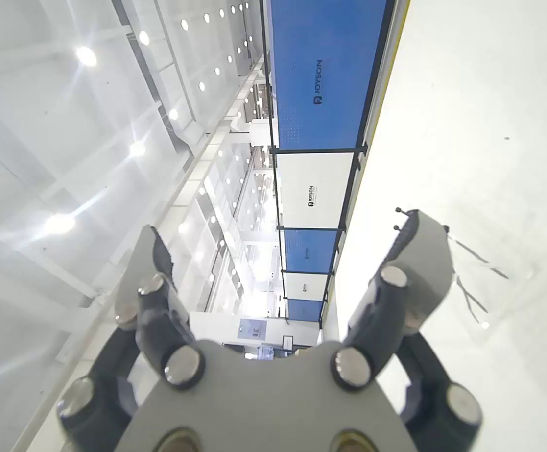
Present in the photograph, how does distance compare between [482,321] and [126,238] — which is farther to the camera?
[126,238]

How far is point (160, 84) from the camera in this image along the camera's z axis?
3647 mm

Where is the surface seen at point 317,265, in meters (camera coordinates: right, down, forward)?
(0.842, 0.718, 4.105)

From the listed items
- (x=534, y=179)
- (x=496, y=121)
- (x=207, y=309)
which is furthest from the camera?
(x=207, y=309)

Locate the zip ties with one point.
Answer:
(472, 298)

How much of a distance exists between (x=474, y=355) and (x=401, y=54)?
412mm

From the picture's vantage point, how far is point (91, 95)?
2.746m

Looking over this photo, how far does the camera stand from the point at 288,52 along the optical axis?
1.409m

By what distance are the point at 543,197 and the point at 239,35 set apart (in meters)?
7.411

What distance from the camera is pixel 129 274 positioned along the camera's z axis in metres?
0.096

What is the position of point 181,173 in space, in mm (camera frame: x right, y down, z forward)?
(-1801, -1058, 4391)

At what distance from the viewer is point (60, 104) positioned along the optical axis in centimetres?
249.3

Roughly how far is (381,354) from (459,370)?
9.17 inches

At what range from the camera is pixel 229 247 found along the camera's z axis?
5.622m

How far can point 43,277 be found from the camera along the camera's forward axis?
2.553 metres

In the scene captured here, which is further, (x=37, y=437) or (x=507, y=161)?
(x=37, y=437)

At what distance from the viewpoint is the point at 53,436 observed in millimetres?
2449

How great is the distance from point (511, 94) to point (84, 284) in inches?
152.91
